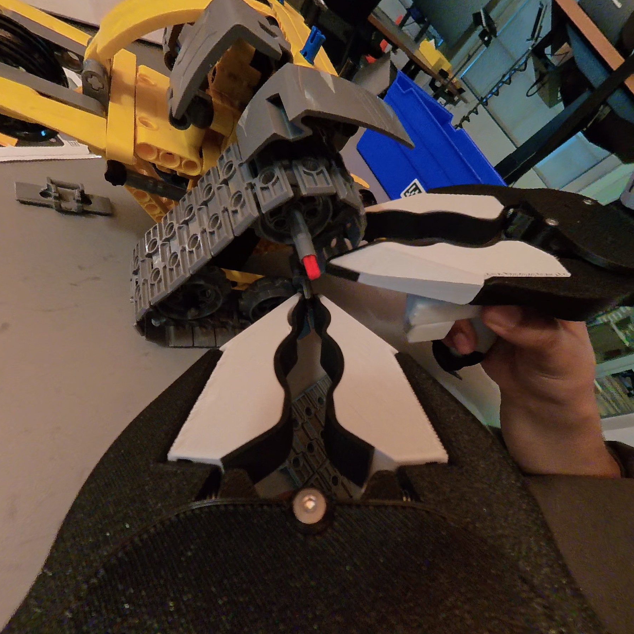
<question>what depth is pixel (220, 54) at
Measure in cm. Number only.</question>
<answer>7.9</answer>
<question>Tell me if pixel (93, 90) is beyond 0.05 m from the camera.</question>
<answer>yep</answer>
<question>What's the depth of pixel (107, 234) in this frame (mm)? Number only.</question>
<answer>158</answer>
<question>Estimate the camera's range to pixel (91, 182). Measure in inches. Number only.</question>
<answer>6.6</answer>
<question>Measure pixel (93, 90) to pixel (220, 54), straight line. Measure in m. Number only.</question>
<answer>0.050</answer>
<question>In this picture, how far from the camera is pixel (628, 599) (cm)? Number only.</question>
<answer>17.5</answer>
